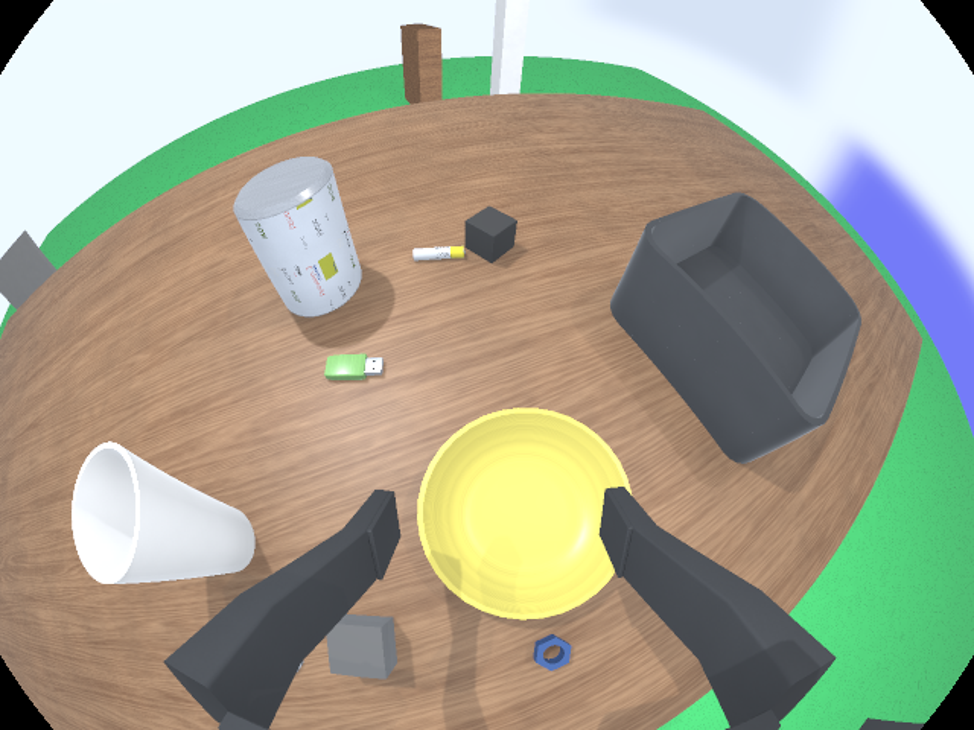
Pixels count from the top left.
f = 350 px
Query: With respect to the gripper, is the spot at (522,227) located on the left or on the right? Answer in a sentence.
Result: Measured against the claw, the spot at (522,227) lies right.
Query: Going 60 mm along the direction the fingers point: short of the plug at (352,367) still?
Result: Yes
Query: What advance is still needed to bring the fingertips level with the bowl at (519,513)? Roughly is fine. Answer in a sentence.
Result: The remaining forward travel before the fingers are even with the bowl at (519,513) is 6 cm.
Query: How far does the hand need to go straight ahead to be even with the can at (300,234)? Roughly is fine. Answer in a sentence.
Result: Along the gripper's pointing direction, the can at (300,234) lies ahead of the fingertips by 8 cm.
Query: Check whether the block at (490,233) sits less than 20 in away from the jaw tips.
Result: Yes
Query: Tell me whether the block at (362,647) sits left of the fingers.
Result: Yes
